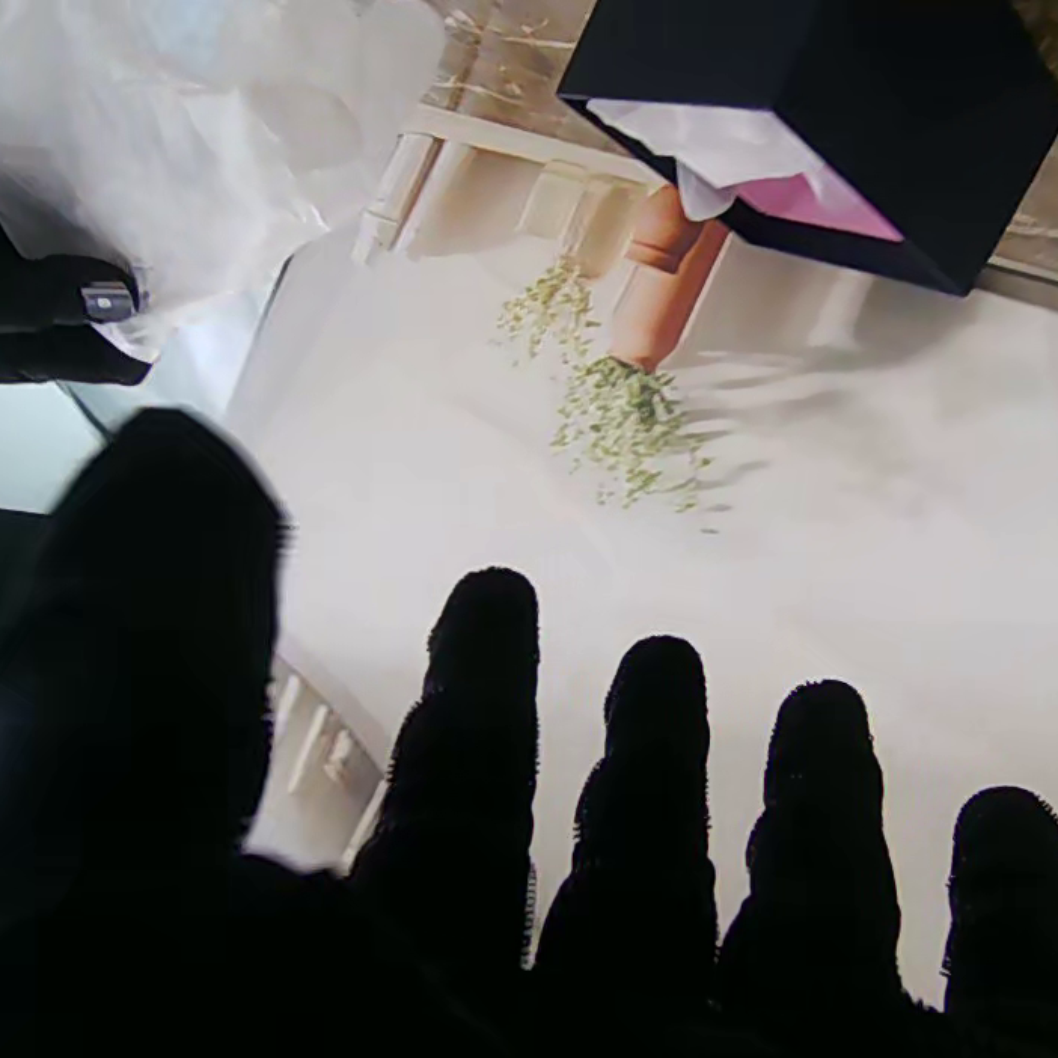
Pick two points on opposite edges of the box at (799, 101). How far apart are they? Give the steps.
Actual size ≈ 17.8 cm
Edge pixels: (577, 46), (1041, 163)
Size in the image = √((1041 − 577)² + (163 − 46)²) = 479 px
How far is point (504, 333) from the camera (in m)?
0.877
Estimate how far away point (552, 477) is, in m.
0.808
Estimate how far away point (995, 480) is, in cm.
56.3
